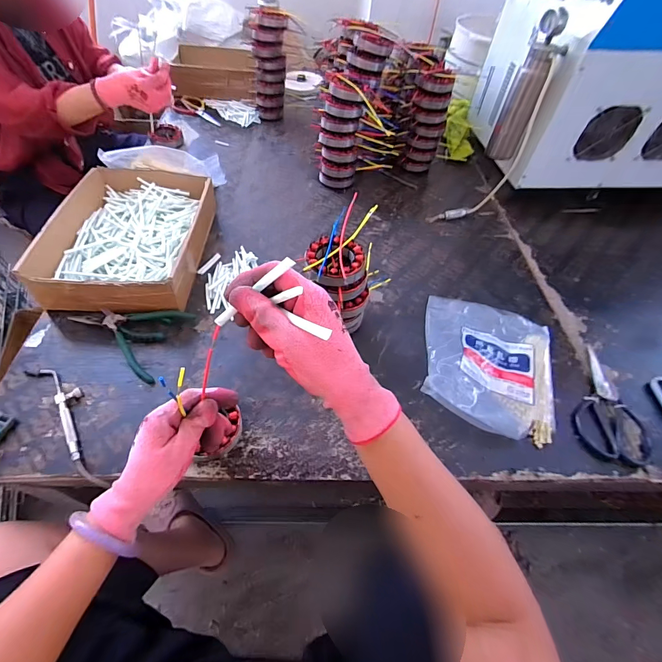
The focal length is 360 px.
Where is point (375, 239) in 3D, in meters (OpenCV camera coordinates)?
(0.093, -0.198, 0.768)

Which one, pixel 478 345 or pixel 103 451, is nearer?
pixel 103 451

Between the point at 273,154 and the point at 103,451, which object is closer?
the point at 103,451

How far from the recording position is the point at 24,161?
2.759 feet

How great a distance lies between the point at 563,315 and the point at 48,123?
108.7 centimetres

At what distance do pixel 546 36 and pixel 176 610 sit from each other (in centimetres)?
140.2

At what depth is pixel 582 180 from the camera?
0.852m

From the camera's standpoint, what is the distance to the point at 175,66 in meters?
1.074

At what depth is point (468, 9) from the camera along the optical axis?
1.201 metres

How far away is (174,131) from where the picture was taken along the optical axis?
2.976 feet

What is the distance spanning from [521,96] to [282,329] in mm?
794

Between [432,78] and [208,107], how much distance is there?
0.672 metres

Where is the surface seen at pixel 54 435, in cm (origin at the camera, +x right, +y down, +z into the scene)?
(-37.3, 14.0, 46.8)

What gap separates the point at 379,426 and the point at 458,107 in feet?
3.741

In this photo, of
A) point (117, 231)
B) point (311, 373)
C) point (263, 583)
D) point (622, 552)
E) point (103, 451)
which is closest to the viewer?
point (311, 373)

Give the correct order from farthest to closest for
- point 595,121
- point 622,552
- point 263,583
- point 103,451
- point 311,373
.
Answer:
1. point 622,552
2. point 263,583
3. point 595,121
4. point 103,451
5. point 311,373

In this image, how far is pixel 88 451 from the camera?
46.1 centimetres

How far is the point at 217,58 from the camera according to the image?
1.180m

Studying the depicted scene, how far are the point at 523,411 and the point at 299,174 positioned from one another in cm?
72.1

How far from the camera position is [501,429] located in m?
0.529

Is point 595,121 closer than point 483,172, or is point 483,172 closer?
point 595,121

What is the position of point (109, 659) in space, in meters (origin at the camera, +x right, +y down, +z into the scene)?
(-0.247, 0.363, 0.404)

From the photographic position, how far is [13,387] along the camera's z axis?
0.495 meters
